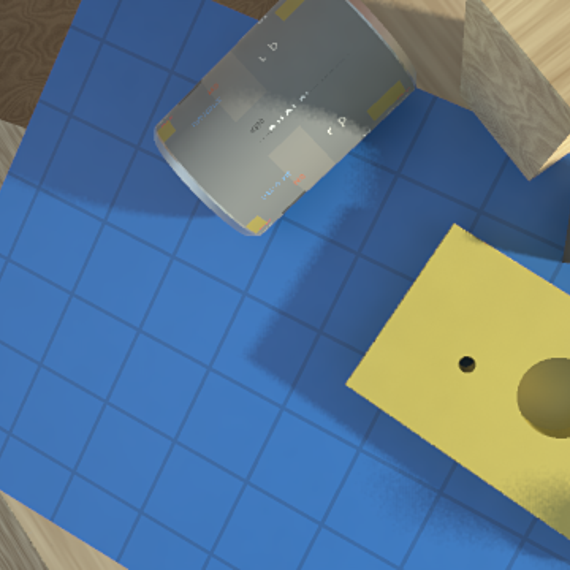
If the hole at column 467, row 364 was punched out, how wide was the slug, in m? 0.008
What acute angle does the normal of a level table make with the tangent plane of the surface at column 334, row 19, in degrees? 88
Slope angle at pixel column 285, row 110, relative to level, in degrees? 19
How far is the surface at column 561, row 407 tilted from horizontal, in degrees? 0
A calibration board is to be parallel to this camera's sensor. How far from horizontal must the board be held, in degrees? 11
